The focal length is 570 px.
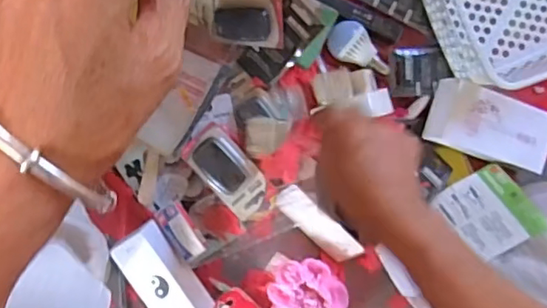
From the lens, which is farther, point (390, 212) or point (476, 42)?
point (476, 42)

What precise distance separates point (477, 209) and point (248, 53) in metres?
0.318

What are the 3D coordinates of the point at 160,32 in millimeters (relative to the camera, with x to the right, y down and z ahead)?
(-41, -44, 206)

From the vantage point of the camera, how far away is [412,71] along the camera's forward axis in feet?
2.299

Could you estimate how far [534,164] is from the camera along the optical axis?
2.327ft

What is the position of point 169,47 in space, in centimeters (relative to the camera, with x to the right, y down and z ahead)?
(-3.8, -3.8, 20.5)

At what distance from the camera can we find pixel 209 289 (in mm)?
691

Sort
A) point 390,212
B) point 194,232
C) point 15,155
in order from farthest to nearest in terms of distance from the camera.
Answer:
point 194,232, point 390,212, point 15,155

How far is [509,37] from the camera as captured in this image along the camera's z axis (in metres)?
0.724

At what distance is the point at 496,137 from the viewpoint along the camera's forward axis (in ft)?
2.284

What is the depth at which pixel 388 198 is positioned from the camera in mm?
427

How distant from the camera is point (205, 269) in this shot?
0.683m

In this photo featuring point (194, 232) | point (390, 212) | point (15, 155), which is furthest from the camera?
point (194, 232)

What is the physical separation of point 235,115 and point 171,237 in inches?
6.33

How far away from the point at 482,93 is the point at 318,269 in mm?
279

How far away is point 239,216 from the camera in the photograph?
66.1 cm

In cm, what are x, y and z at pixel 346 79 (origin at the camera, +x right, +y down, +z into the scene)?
(8.3, -8.7, 68.5)

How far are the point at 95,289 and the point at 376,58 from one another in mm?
440

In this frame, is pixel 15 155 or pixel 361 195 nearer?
pixel 15 155

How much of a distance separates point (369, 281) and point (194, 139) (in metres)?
0.286

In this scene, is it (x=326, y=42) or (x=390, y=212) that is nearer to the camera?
(x=390, y=212)

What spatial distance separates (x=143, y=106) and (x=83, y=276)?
20.8cm

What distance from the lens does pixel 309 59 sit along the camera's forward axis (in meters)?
0.673
